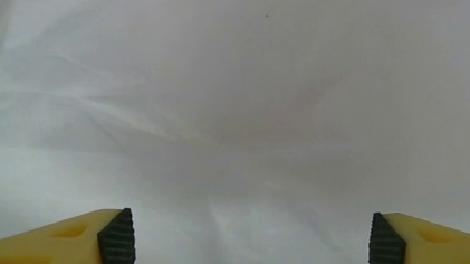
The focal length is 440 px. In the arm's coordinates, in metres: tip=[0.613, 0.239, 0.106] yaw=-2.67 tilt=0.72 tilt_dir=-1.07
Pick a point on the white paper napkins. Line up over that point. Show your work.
White paper napkins: at (281, 53)
Spot straight below the gripper: (255, 220)
Offset right in the image ≈ 0.008 m
Offset up in the image ≈ 0.051 m
Image right, in the arm's axes = (cos(yaw), sin(yaw)) = (cos(-2.67), sin(-2.67)) = (-0.891, -0.454)
Image up, in the arm's axes = (-sin(yaw), cos(yaw)) = (0.454, -0.891)
Move = offset right × image right + offset up × image up = 0.008 × (-0.891, -0.454) + 0.051 × (0.454, -0.891) = (0.016, -0.049) m
Target = tip + move = (0.613, 0.239) + (0.016, -0.049) = (0.629, 0.190) m
Distance to move = √(0.016² + (-0.049)²) = 0.052 m
Lined up already (within 0.02 m)? 0.052 ≥ 0.02, so no
